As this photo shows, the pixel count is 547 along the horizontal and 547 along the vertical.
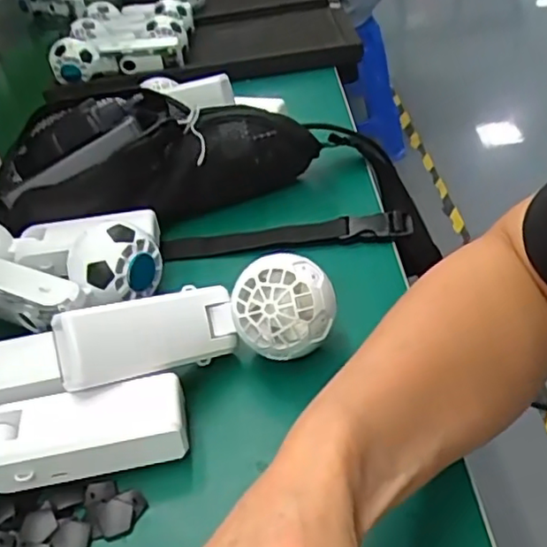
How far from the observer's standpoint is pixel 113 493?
1.107ft

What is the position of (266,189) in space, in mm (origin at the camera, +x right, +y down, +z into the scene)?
(-6, -77, 571)

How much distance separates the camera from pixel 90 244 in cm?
42.3

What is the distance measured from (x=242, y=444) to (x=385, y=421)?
0.138m

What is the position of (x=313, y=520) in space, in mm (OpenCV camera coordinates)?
(12, 74, 188)

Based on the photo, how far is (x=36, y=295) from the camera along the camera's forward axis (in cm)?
41.1

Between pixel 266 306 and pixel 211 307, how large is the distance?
44mm

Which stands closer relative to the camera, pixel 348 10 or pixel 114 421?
pixel 114 421

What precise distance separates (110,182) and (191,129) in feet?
0.284

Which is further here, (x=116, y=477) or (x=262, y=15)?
(x=262, y=15)

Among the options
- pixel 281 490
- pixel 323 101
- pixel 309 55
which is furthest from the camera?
pixel 323 101

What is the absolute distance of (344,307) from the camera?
1.682 feet

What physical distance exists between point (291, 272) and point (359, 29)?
1.994 m

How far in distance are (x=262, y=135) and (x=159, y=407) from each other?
0.922 feet

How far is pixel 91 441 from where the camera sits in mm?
325

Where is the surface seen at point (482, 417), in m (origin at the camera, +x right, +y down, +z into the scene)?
(0.091, 0.063, 0.273)

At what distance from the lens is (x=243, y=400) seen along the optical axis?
38.1cm

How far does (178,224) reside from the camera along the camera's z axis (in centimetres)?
54.1

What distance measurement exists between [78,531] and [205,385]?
0.368 ft

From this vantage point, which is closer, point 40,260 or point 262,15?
point 40,260

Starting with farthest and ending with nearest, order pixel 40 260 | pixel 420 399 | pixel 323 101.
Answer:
1. pixel 323 101
2. pixel 40 260
3. pixel 420 399

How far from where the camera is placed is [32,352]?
15.30 inches

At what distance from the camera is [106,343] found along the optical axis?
345 mm
